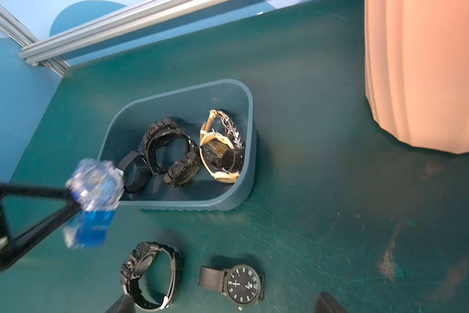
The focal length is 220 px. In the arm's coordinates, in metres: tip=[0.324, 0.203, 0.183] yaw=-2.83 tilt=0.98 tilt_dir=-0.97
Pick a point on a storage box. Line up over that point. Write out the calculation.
Storage box: at (249, 141)
Going straight down, the gripper lands at: (279, 307)
Gap right in the picture: about -0.006 m
Gap up in the picture: about 0.154 m
Picture right, in the arm's axes = (cos(yaw), sin(yaw)) = (cos(-2.83), sin(-2.83)) = (-0.952, -0.307)
Picture up, in the arm's axes = (-sin(yaw), cos(yaw)) = (0.307, -0.952)
Move = gap right * picture right + gap up * picture up = -0.006 * (-0.952, -0.307) + 0.154 * (0.307, -0.952) = (0.053, -0.145) m
New position = tip + move = (0.324, 0.203) + (0.053, -0.145) = (0.377, 0.058) m
Distance to move = sqrt(0.053^2 + (-0.145)^2) = 0.154 m
Lined up before the move (within 0.02 m)? 0.154 >= 0.02, so no
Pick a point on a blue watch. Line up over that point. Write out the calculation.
Blue watch: at (94, 188)
Going straight down, the gripper lands at: (279, 307)
Gap right in the picture: about -0.131 m
Gap up in the picture: about 0.087 m
Picture right, in the arm's axes = (cos(yaw), sin(yaw)) = (cos(-2.83), sin(-2.83)) = (-0.952, -0.307)
Picture up, in the arm's axes = (-sin(yaw), cos(yaw)) = (0.307, -0.952)
Move = gap right * picture right + gap up * picture up = -0.131 * (-0.952, -0.307) + 0.087 * (0.307, -0.952) = (0.151, -0.043) m
New position = tip + move = (0.324, 0.203) + (0.151, -0.043) = (0.475, 0.160) m
Distance to move = sqrt(0.151^2 + (-0.043)^2) = 0.157 m
Lined up before the move (within 0.02 m)? 0.157 >= 0.02, so no
